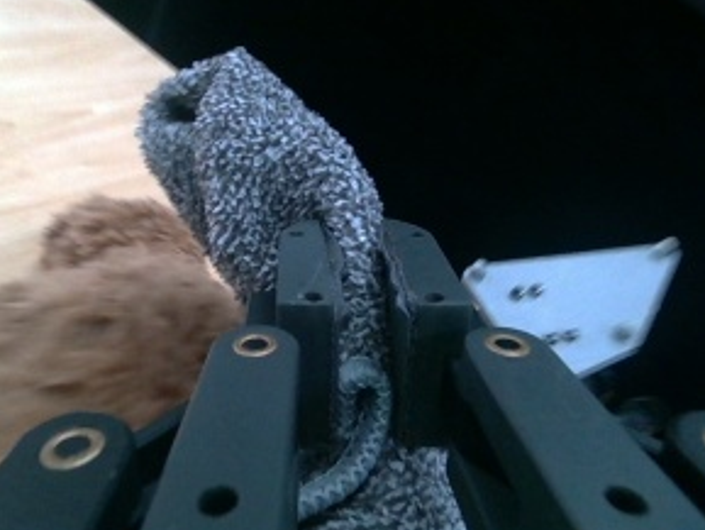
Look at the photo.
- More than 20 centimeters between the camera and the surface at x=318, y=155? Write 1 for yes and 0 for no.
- 0
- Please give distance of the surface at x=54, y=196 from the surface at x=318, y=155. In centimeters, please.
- Around 25.9 centimeters, point to point.
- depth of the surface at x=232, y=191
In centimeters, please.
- 12.5 centimeters from the camera.
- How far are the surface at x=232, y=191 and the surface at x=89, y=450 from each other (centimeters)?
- About 7.7 centimeters.
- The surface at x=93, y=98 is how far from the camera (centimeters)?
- Looks like 41.7 centimeters.
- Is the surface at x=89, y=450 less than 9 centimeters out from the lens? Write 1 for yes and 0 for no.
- 1
